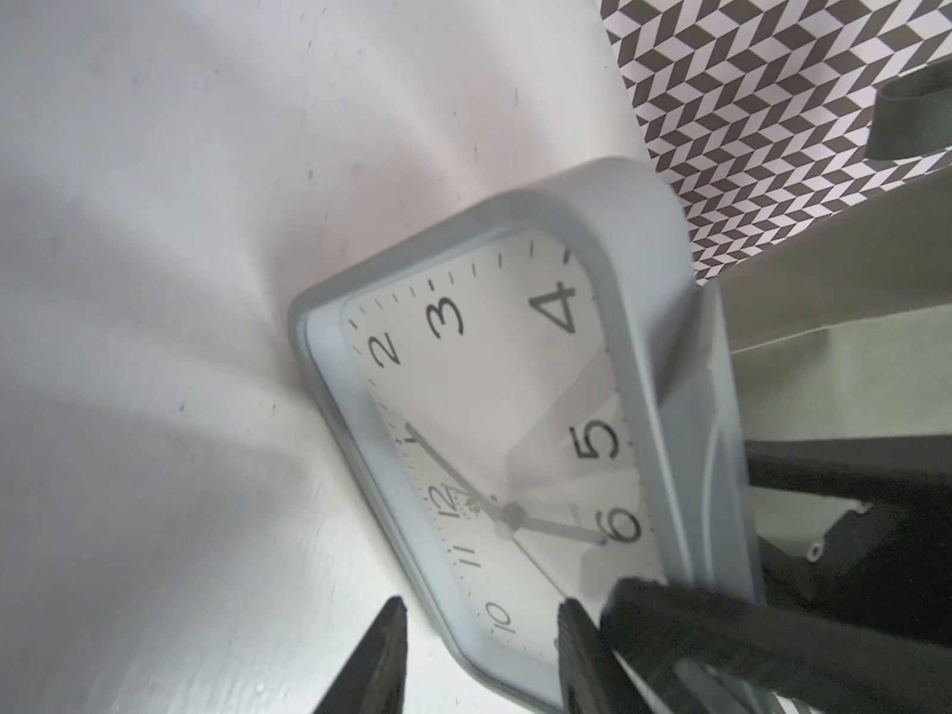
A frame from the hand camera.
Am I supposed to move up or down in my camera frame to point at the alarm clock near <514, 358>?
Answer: up
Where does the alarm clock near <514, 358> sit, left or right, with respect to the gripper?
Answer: right
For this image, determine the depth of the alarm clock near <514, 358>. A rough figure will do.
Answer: 3 inches
